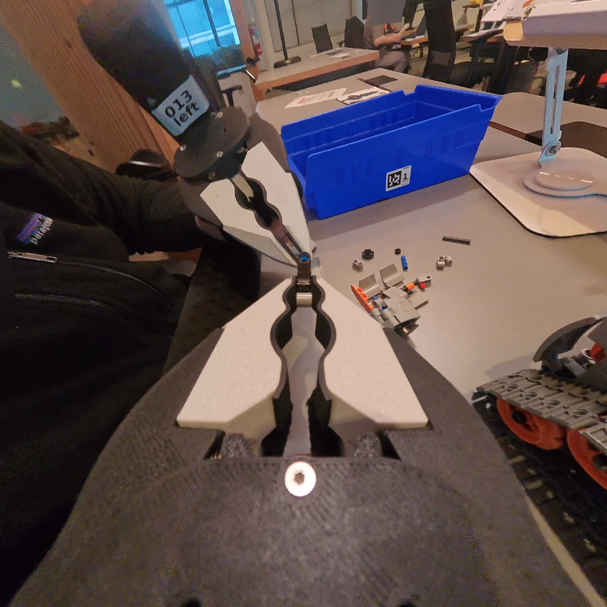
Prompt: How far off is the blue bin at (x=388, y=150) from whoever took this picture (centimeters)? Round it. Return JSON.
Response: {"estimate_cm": 36}

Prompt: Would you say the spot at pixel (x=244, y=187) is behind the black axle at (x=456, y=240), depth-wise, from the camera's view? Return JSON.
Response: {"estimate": false}

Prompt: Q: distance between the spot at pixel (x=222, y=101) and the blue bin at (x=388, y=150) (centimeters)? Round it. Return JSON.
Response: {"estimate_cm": 295}

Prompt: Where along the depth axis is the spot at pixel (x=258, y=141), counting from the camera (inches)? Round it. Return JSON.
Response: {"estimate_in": 8}

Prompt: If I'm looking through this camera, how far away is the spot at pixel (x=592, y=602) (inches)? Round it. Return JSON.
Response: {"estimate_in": 5}

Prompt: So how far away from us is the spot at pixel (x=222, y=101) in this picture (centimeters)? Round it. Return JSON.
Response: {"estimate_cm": 252}

